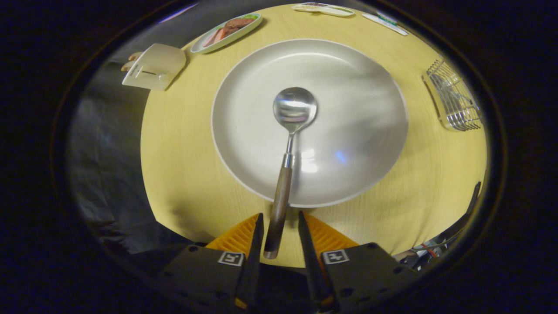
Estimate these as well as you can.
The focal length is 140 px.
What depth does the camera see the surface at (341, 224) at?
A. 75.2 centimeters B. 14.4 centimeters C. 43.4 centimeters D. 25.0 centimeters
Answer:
B.
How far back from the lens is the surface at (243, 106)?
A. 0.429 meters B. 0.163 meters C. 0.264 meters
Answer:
B.
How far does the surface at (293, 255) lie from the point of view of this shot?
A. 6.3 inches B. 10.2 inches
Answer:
A.
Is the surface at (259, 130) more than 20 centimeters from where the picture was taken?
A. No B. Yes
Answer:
A.
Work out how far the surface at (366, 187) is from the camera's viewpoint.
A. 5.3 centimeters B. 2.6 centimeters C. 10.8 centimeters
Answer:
C.
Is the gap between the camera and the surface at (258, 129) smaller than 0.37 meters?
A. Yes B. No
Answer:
A.
